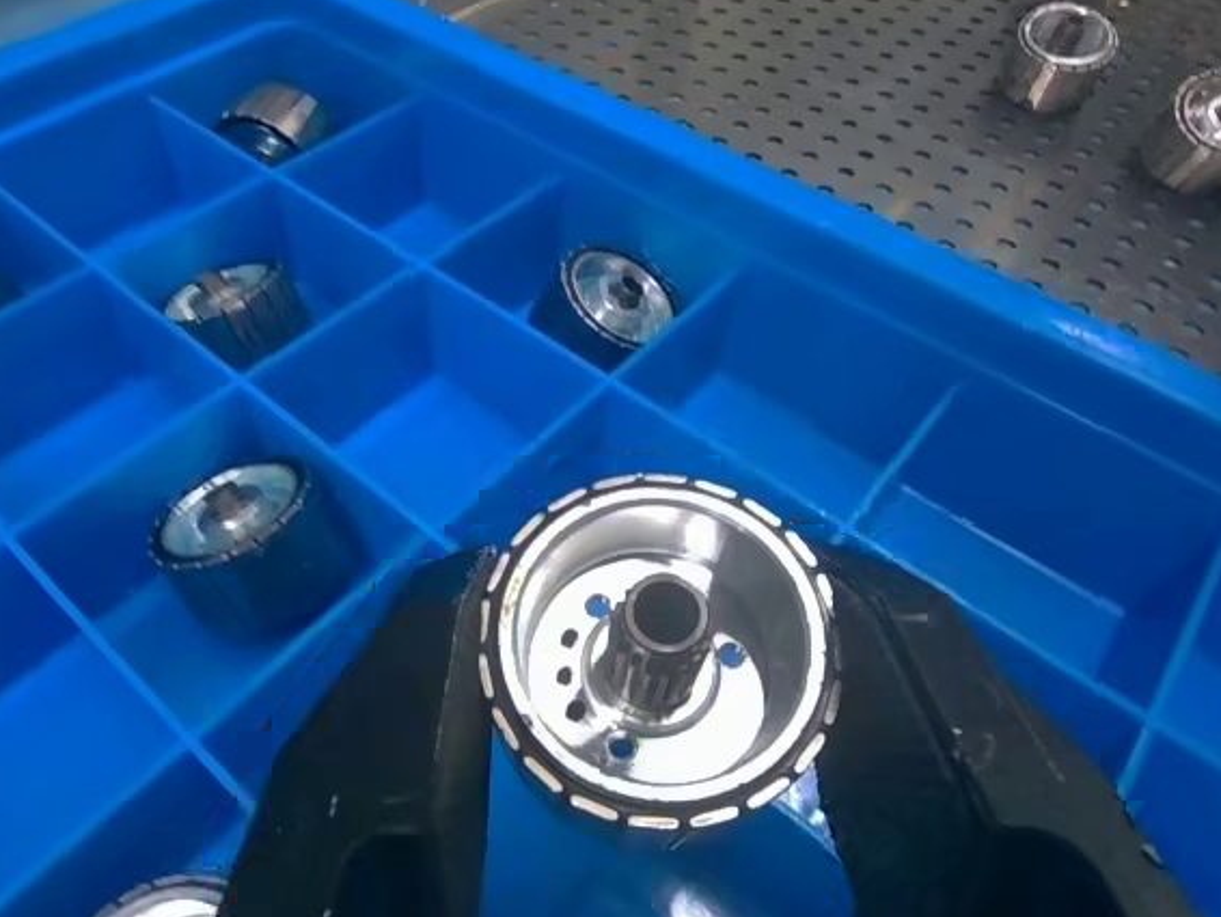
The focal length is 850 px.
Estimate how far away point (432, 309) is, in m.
0.203
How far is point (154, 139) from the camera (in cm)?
23.9
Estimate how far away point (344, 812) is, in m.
0.064
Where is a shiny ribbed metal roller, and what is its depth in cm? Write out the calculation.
Position in the image: (661, 667)
Edges: (660, 475), (660, 831)
Span in pixels = 831 - 475 = 356 px
True span ≈ 3.8 cm
Distance = focal length * true span / span in pixels = 850 * 3.8 / 356 = 9.1 cm
